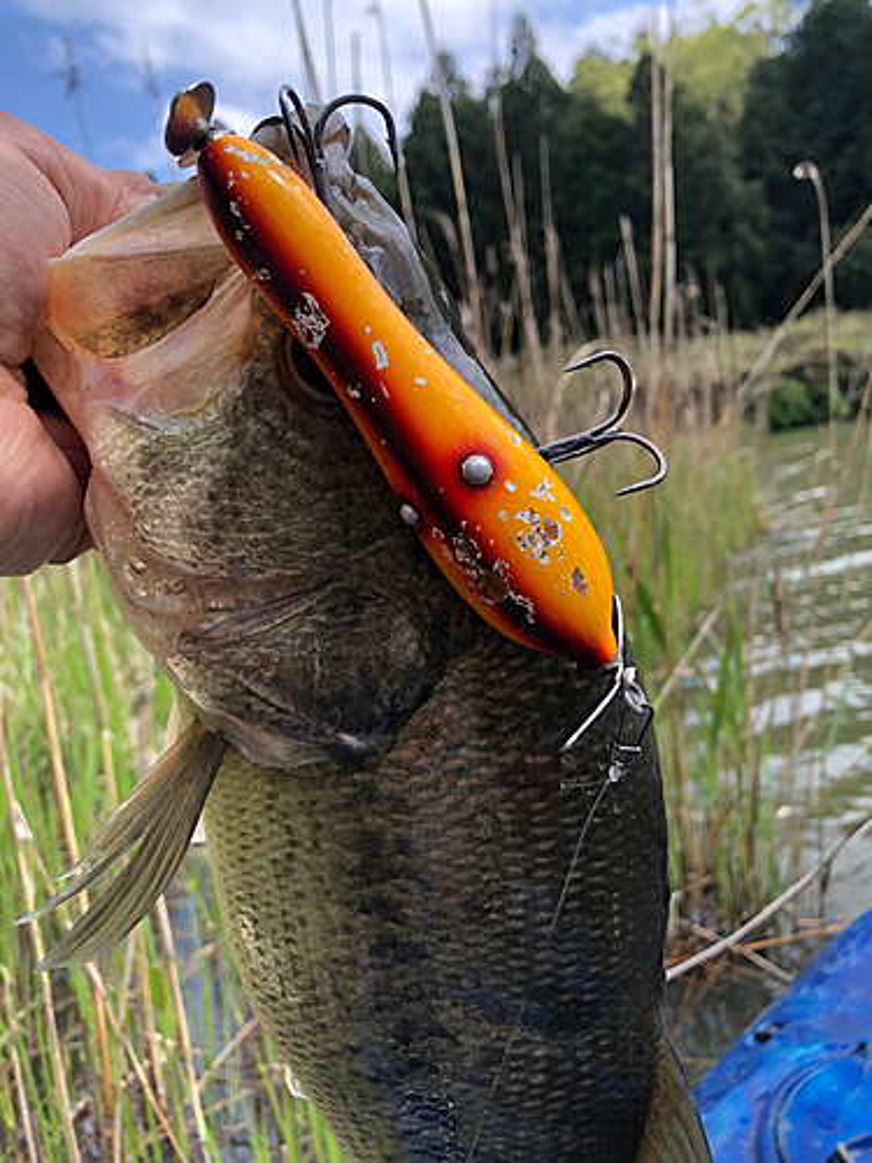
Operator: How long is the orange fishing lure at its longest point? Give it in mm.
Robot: 125mm.
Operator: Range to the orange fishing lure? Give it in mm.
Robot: That's 245mm.
